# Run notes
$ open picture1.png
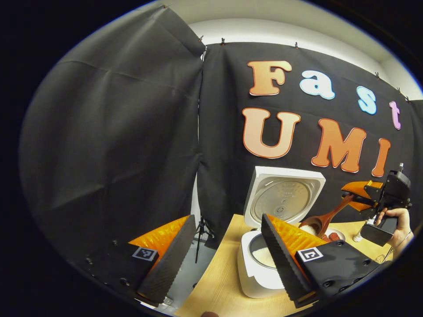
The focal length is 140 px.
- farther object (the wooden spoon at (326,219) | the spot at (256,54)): The spot at (256,54)
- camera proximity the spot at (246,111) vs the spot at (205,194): The spot at (246,111)
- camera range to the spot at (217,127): 86 centimeters
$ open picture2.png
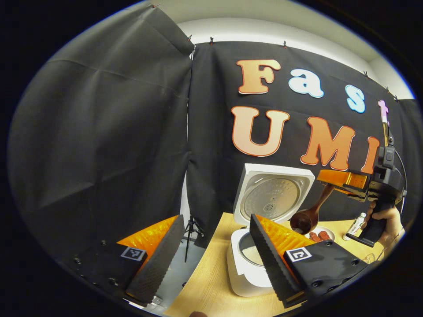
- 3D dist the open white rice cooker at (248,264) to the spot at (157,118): 71 centimeters
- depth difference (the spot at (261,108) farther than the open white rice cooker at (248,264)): 45 centimeters
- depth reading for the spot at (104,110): 32 centimeters
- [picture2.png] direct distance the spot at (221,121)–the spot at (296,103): 48 centimeters
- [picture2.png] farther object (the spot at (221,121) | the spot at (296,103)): The spot at (221,121)
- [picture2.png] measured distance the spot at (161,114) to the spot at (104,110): 31 centimeters
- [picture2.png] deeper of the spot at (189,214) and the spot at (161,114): The spot at (189,214)
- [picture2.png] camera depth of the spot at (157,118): 59 centimeters
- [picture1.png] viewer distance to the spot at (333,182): 59 centimeters
